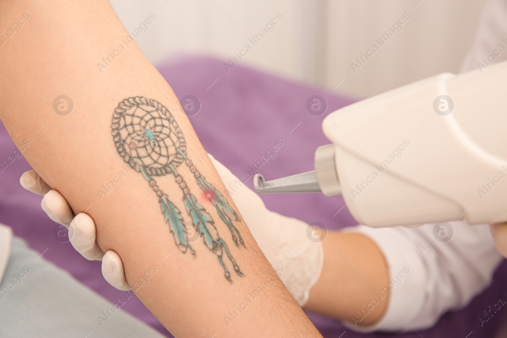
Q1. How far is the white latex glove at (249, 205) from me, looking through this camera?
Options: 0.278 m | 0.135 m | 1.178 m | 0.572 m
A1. 0.278 m

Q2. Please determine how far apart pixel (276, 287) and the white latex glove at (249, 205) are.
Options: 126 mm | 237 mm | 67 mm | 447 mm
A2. 67 mm

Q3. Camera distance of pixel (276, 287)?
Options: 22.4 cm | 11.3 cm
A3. 22.4 cm

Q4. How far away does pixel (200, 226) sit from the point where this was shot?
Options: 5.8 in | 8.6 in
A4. 8.6 in

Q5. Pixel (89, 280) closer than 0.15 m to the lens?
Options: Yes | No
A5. No

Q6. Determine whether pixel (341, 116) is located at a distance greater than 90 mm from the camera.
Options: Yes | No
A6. Yes

